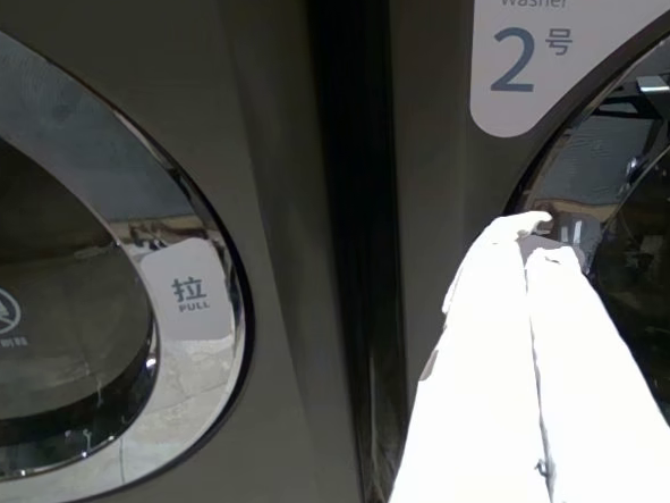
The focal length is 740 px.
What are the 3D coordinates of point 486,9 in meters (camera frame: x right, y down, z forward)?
(0.087, -0.138, 0.420)

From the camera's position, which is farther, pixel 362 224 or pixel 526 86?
pixel 362 224

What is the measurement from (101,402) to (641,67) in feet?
1.748

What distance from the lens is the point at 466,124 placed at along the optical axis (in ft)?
1.549

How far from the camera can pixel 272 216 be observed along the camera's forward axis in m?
0.550

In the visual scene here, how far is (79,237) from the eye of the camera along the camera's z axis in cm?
56.6

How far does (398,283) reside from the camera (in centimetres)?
61.9

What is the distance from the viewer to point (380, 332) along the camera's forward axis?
2.261 feet

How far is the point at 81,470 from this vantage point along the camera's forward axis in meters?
0.735

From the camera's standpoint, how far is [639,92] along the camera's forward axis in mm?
445

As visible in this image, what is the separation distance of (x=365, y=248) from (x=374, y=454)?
0.302m

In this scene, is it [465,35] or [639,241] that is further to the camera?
[639,241]

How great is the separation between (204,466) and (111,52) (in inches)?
17.49

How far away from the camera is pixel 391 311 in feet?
2.171

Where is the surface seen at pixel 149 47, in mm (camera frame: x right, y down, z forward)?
(-105, -117, 455)

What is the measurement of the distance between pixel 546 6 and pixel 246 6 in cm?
17.1

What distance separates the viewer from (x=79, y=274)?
591 millimetres

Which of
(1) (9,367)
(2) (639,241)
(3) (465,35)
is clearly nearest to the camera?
(3) (465,35)

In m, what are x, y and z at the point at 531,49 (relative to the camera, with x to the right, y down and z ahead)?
(0.116, -0.120, 0.430)

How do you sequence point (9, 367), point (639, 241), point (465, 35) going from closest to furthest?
1. point (465, 35)
2. point (639, 241)
3. point (9, 367)

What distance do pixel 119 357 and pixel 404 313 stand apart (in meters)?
0.244

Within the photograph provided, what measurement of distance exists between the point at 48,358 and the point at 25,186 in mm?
181
